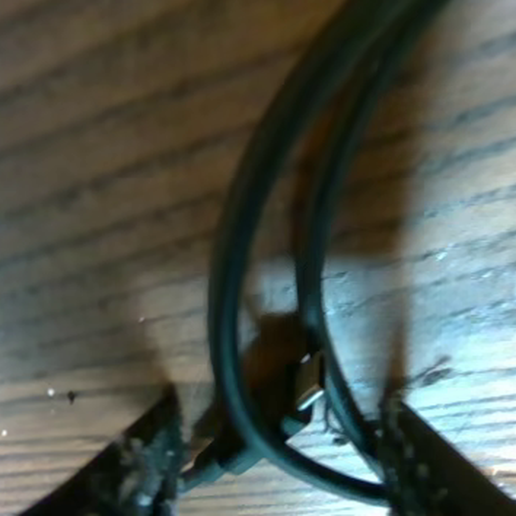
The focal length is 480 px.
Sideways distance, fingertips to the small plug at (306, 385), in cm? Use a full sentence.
The off-center distance of the small plug at (306, 385) from the gripper centerline is 0.5 centimetres right.
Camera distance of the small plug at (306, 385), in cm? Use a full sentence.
The camera is separated from the small plug at (306, 385) by 8.4 centimetres.
